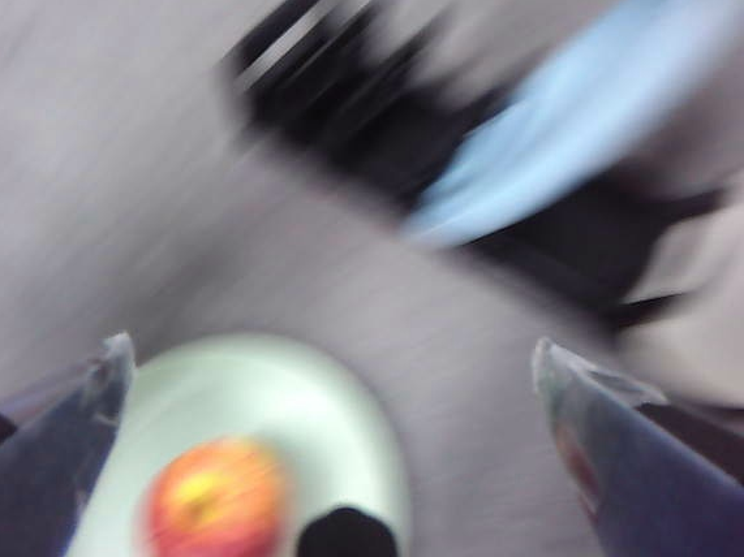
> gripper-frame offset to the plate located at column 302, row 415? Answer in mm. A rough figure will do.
20 millimeters to the left, then 153 millimeters down, then 177 millimeters forward
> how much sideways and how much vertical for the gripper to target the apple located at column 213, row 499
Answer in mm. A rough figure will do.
57 millimeters to the left, then 135 millimeters down
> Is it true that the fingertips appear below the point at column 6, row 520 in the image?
No
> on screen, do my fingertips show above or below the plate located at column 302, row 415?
Above
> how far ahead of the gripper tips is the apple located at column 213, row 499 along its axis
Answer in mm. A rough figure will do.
Approximately 95 millimeters
